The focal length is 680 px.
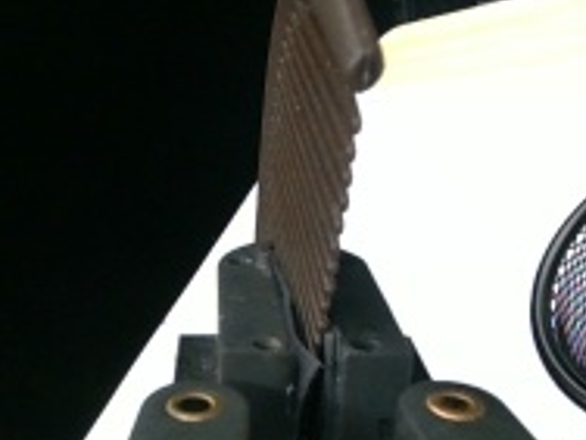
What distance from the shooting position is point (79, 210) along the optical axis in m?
1.215

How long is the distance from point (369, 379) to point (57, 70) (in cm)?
120.0

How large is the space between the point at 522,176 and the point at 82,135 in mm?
977

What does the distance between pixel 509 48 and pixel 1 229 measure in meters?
0.926

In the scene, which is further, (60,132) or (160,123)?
(160,123)

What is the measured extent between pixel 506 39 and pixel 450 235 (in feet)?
0.632

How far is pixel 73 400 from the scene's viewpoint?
1238mm

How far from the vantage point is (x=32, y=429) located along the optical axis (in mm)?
1199

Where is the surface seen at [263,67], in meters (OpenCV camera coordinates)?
(-0.066, -0.317, 1.434)

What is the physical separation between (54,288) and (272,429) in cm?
120.2

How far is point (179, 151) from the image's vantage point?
132.8 cm

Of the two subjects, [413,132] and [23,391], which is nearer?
[413,132]

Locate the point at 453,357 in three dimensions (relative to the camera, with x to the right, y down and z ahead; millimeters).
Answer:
(76, 66, 332)

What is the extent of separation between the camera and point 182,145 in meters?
1.330

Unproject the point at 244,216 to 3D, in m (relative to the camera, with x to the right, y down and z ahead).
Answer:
(-0.042, -0.002, 0.568)

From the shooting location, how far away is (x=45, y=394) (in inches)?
47.46

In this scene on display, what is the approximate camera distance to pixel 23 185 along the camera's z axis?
3.775 ft

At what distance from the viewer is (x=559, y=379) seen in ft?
0.581

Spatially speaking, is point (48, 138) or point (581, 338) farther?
point (48, 138)

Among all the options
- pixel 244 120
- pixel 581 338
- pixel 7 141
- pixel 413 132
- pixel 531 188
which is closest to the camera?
pixel 581 338

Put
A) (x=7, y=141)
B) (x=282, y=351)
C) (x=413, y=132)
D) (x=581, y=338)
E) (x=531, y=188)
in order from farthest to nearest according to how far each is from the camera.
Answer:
(x=7, y=141) → (x=413, y=132) → (x=531, y=188) → (x=581, y=338) → (x=282, y=351)

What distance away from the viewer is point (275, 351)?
8.2 cm
